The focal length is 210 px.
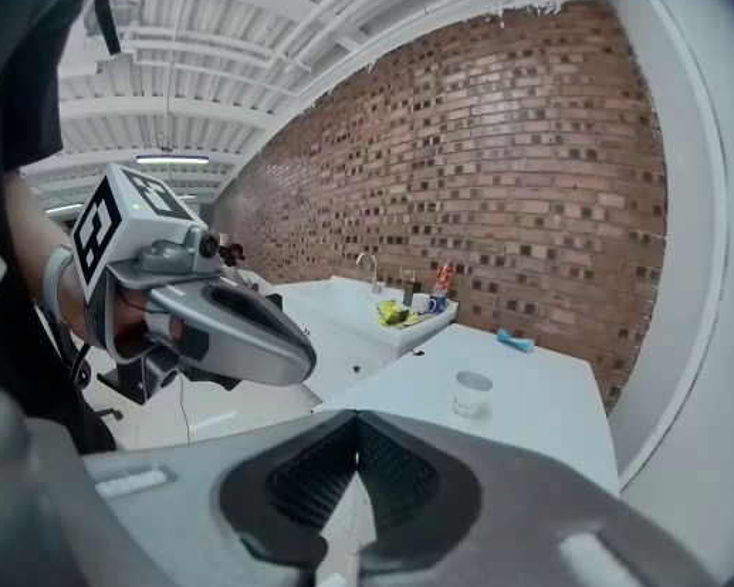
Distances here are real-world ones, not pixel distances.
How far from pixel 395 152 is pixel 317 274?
3.854 ft

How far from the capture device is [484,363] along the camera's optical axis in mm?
620

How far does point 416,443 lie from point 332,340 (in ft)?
3.258

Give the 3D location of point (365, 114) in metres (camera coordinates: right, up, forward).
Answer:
(0.000, 1.268, 1.271)

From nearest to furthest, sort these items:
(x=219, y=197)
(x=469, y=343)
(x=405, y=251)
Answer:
(x=469, y=343)
(x=405, y=251)
(x=219, y=197)

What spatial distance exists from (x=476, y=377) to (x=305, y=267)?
185.5 centimetres

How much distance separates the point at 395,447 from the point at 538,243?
1.011 metres

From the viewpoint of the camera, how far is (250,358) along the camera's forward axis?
10.6cm

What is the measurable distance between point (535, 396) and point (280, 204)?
2662 mm

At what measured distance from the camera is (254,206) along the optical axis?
2.924 meters

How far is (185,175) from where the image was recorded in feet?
12.399

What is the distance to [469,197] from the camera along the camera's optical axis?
36.56 inches

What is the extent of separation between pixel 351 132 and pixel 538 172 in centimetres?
127.4

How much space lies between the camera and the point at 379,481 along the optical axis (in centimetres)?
7.3

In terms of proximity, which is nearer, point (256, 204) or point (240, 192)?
point (256, 204)

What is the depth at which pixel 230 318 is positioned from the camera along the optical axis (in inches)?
4.27

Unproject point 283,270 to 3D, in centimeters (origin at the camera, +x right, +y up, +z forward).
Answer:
(-97.8, 27.9, 240.0)

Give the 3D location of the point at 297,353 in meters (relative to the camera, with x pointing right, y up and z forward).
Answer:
(-0.041, -0.036, 0.120)

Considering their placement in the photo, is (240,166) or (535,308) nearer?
(535,308)

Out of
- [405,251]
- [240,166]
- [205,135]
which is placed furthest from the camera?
[240,166]

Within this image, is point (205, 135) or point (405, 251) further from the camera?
point (205, 135)

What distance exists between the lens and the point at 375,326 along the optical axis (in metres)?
0.787

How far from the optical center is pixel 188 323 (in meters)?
0.094
